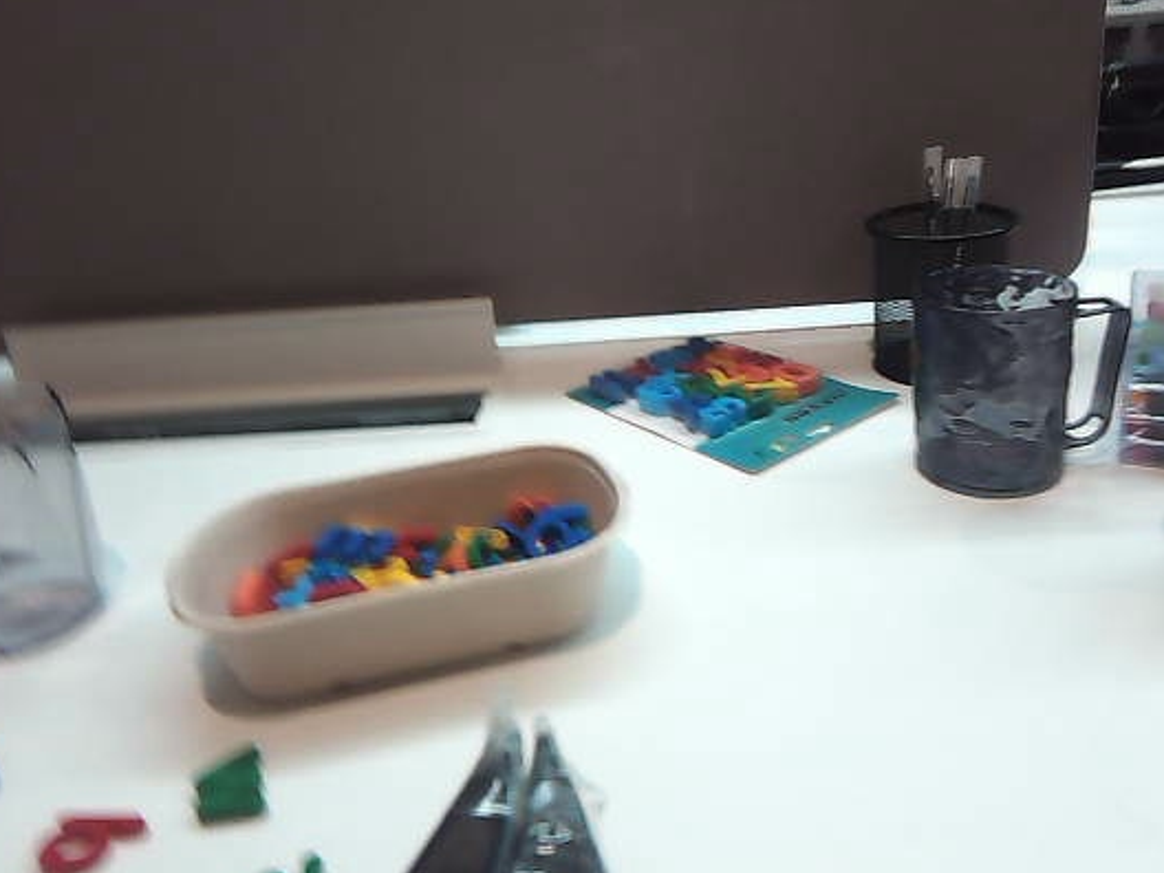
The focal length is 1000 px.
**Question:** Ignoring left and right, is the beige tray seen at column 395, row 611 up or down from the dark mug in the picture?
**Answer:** down

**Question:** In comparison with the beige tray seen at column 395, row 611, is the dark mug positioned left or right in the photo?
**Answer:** right

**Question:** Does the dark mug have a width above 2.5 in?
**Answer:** yes

